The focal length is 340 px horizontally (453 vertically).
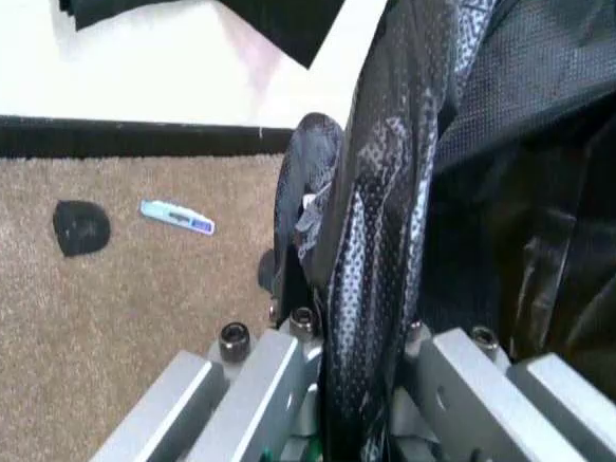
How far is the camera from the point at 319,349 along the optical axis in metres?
0.092

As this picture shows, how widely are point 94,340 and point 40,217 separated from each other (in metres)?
0.134

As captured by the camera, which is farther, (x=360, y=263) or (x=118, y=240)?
(x=118, y=240)

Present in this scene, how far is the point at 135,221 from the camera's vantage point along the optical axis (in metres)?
0.478

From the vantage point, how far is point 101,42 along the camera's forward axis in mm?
375

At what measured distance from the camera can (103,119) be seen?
44.7 cm

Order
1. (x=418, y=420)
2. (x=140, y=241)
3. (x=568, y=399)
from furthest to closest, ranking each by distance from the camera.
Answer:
(x=140, y=241)
(x=418, y=420)
(x=568, y=399)

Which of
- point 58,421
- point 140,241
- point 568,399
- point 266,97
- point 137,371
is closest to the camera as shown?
point 568,399

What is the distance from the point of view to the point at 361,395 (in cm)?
9.0

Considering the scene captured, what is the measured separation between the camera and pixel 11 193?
40.3 centimetres

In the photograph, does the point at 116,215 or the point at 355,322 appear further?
the point at 116,215

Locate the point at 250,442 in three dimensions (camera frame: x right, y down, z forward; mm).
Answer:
(-10, 29, 62)

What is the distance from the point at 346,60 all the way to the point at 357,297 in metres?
0.546

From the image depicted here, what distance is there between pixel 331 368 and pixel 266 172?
1.873ft

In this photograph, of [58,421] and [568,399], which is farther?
[58,421]

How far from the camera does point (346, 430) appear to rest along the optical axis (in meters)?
0.093

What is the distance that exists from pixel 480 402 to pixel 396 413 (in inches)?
1.17

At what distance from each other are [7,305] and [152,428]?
1.372 ft

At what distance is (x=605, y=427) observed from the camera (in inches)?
2.54

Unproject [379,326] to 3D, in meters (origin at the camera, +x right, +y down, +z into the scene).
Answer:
(0.018, 0.018, 0.087)

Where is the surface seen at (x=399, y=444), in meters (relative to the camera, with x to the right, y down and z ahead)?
(0.025, 0.043, 0.092)

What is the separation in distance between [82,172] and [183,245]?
5.90 inches

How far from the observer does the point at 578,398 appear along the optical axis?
7.0 centimetres
